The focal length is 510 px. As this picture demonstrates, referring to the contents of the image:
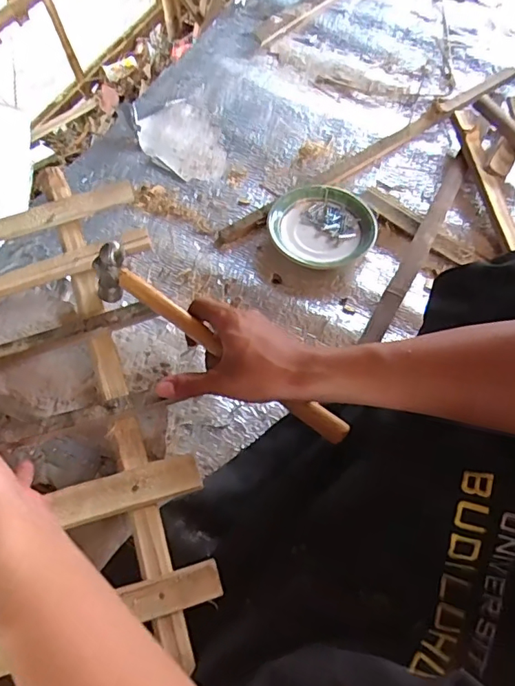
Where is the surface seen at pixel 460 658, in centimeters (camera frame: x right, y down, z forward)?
(14.2, 22.0, 35.8)

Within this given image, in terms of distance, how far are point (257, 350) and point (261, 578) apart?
0.613 feet

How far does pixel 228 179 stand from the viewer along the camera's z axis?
692 mm

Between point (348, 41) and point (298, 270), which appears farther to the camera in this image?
point (348, 41)

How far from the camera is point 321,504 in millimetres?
430

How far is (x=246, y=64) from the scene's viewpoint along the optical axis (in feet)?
2.585

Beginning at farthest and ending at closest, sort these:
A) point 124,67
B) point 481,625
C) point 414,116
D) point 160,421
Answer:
point 124,67
point 414,116
point 160,421
point 481,625

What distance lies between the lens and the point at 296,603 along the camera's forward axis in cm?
39.5

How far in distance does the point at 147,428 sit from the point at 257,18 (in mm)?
725

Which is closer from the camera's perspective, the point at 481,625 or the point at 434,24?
the point at 481,625

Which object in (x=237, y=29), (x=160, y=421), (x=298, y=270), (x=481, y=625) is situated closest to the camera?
(x=481, y=625)

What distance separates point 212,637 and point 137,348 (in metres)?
0.254

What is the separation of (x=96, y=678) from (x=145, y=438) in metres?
0.225

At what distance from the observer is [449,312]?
43.6cm

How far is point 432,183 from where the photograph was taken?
68.6 cm

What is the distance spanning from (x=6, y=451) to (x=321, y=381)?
0.262 m

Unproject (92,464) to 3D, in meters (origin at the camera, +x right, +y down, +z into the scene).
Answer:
(-0.168, 0.124, 0.525)

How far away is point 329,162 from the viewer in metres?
0.716

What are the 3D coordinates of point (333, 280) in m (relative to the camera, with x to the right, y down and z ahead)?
(0.092, -0.076, 0.621)

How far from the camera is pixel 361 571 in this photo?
394mm

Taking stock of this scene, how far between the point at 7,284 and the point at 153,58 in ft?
4.165

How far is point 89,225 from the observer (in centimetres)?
64.6

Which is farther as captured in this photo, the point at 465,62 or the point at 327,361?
the point at 465,62
